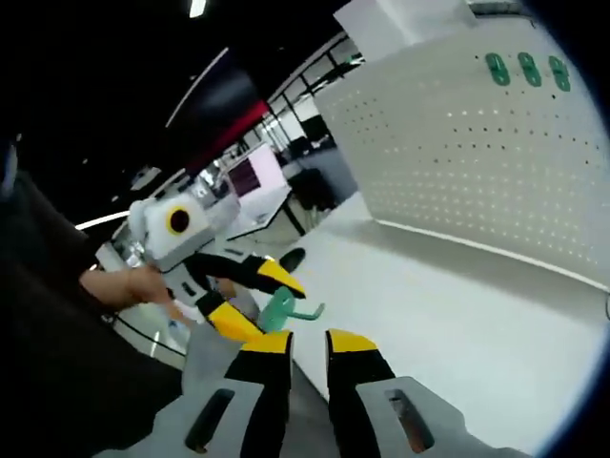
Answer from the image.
- the camera and pixel (311, 205) less than 1.3 m apart? Write 1 for yes and 0 for no.
- 0
- Depth-wise, which is further back, pixel (348, 66) or pixel (256, 155)?
- pixel (348, 66)
- What is the direct line distance between pixel (300, 101) and pixel (348, 66)?
- 1.81 m
- Can you estimate how far pixel (311, 205) is from pixel (318, 116)?
- 1.40 m
